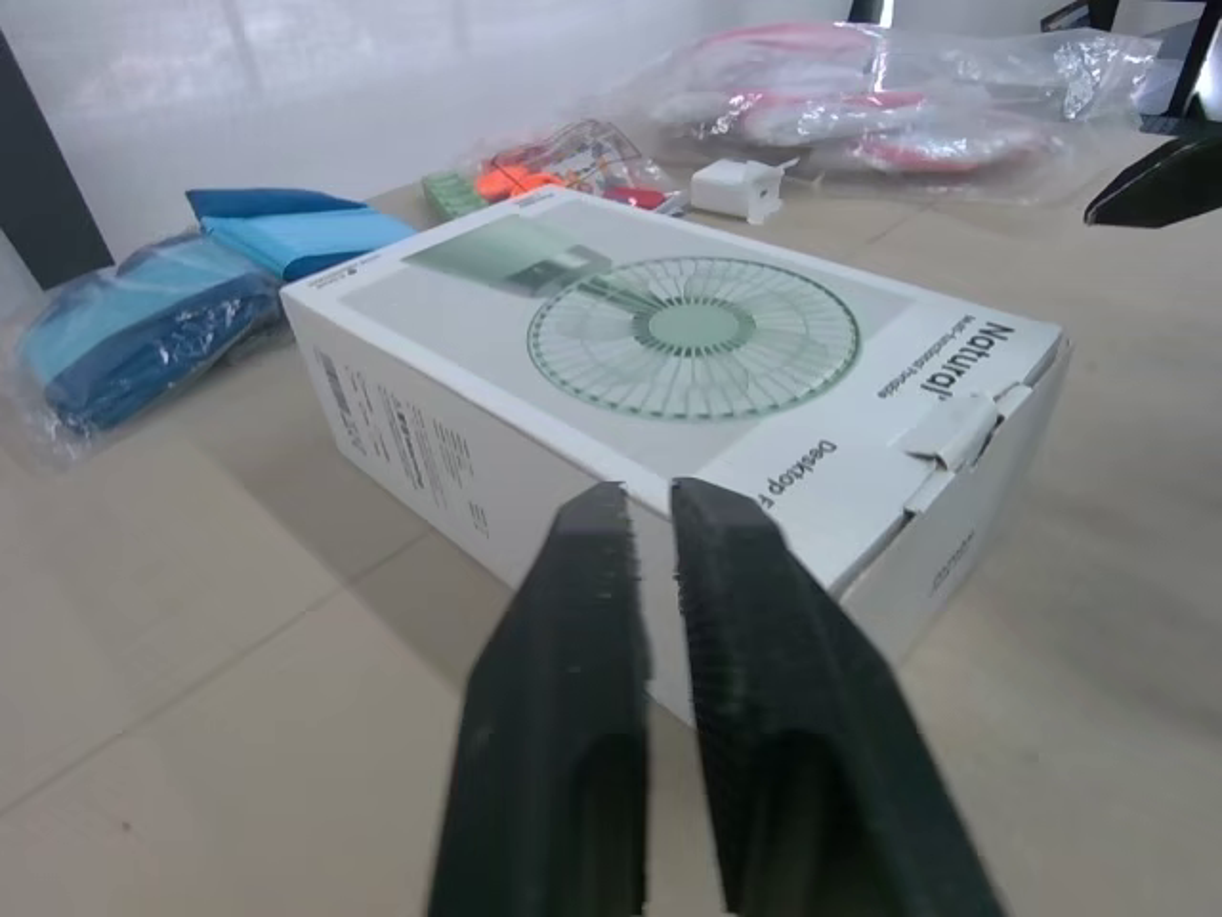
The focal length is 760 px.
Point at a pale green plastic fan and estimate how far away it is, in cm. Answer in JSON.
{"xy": [673, 339], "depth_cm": 23.7}
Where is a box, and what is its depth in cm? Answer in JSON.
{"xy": [558, 342], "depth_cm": 24.0}
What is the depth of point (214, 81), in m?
0.633
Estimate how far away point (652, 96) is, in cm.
62.8
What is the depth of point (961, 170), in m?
0.549
